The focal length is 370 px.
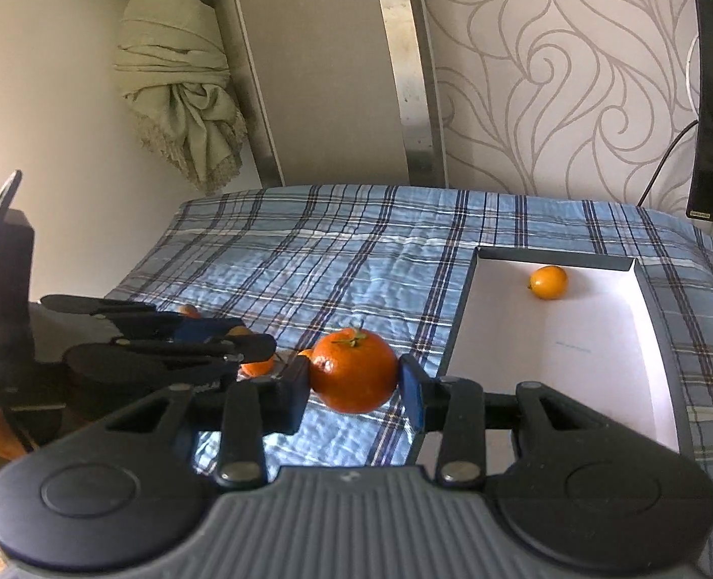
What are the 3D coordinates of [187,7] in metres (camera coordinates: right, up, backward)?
(-0.311, 0.513, -0.490)

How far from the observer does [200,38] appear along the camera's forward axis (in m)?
0.54

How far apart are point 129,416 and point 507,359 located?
0.901 feet

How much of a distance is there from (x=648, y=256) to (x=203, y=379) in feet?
1.51

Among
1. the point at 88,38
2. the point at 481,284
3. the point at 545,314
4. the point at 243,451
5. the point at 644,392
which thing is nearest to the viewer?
the point at 243,451

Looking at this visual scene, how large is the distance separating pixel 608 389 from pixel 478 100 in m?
0.51

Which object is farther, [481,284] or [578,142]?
[578,142]

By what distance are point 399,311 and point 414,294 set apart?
0.100ft

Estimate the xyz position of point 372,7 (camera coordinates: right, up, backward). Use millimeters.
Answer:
(28, 448, -474)

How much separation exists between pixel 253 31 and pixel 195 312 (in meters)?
0.54

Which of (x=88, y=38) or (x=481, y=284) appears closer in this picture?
(x=481, y=284)

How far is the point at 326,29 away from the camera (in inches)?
20.70

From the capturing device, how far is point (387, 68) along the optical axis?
535 mm

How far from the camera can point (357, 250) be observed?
0.47 meters

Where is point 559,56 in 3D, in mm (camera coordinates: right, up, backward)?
(325, 363, -444)

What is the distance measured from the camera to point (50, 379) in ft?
0.37

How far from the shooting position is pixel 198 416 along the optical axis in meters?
0.08

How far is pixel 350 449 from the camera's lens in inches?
9.59

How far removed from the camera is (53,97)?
1.472 ft

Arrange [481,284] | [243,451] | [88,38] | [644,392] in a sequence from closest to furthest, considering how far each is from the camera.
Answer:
[243,451] < [644,392] < [481,284] < [88,38]

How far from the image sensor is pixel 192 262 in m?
0.53

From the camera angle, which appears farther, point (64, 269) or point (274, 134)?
point (274, 134)

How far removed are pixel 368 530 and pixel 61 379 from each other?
0.14m
